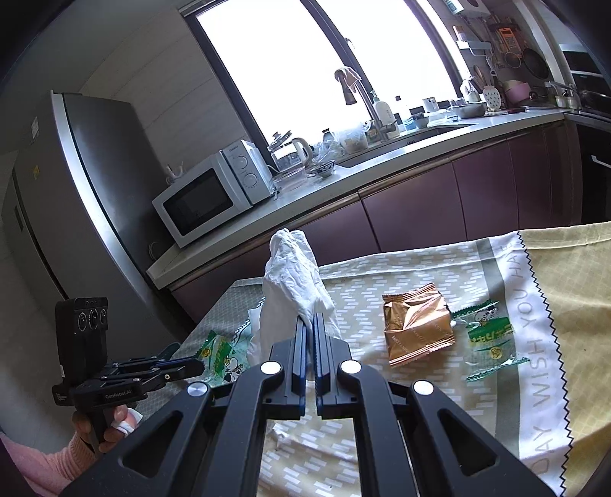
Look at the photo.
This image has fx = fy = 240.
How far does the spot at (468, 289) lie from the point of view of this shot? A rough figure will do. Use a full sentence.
In this image, the depth of the spot at (468, 289) is roughly 23 cm.
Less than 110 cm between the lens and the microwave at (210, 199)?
Yep.
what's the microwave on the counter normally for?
heating up food
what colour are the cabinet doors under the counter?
They're a dark purple.
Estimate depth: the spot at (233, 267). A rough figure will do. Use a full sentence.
Seen from the camera, the spot at (233, 267) lies at a depth of 72 cm.
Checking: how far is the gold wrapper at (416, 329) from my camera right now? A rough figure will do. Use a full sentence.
The gold wrapper at (416, 329) lies at roughly 20 cm from the camera.
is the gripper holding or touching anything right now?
It looks to have the crumpled white cloth or tissue at its fingertips.
